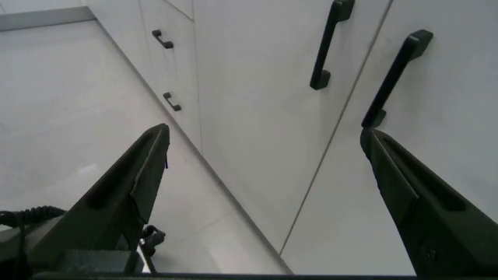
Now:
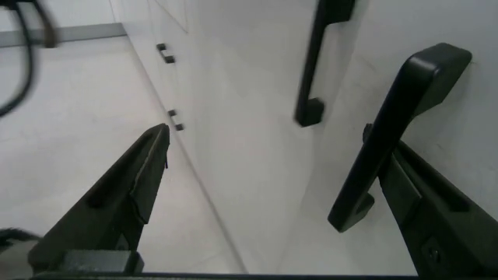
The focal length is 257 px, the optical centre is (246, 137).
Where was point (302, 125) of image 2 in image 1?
[314, 89]
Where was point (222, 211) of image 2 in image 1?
[228, 176]
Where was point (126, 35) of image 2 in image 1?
[95, 19]
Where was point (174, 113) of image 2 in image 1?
[170, 95]
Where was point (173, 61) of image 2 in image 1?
[172, 46]
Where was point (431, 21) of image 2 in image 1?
[396, 23]
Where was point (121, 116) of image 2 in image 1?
[107, 102]
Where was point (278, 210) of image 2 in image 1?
[288, 158]
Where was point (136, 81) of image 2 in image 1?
[114, 67]
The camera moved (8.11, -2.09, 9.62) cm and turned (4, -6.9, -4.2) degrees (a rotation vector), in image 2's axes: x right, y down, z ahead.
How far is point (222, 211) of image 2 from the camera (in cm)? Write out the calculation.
In image 1: (228, 176)
Lens distortion: small
With the camera's turn undone = (228, 176) rotated by (-4, 6.9, 4.2) degrees = (255, 194)
Parallax in x = 255 - 222 = 33 px
Pixels from centre = 255 - 246 = 9 px
Depth = (focal length * move right - pixels from centre * move ahead) / parallax = (257 * 8.11 - 9 * 9.62) / 33 = (2084.27 - 86.58) / 33 = 1997.69 / 33 = 60.5 cm
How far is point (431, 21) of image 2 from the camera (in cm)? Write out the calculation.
In image 1: (396, 23)
Lens distortion: small
With the camera's turn undone = (396, 23) rotated by (-4, 6.9, 4.2) degrees = (444, 48)
Parallax in y = 48 - 21 = 27 px
Pixels from centre = 48 - 137 = -89 px
Depth = (focal length * move down - pixels from centre * move ahead) / parallax = (257 * (-2.09) - (-89) * 9.62) / 27 = (-537.13 - (-856.18)) / 27 = 319.05 / 27 = 11.8 cm
